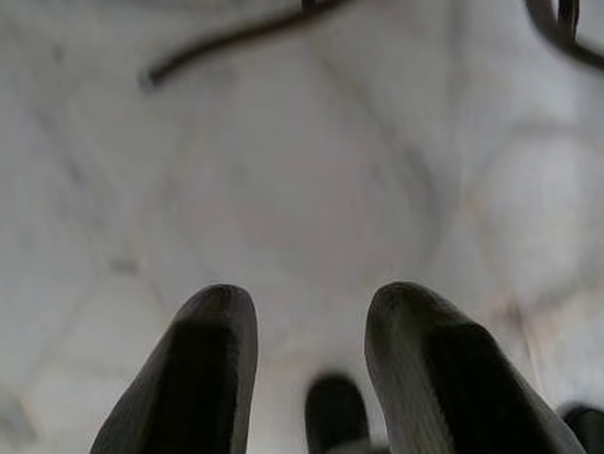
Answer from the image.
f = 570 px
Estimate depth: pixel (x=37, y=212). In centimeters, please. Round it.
72 cm
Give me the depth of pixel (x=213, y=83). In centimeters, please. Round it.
73 cm
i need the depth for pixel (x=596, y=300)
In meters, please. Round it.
0.68 m
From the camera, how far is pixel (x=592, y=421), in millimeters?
651 mm
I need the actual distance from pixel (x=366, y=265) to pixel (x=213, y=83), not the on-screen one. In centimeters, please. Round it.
30 cm
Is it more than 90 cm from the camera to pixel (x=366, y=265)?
no
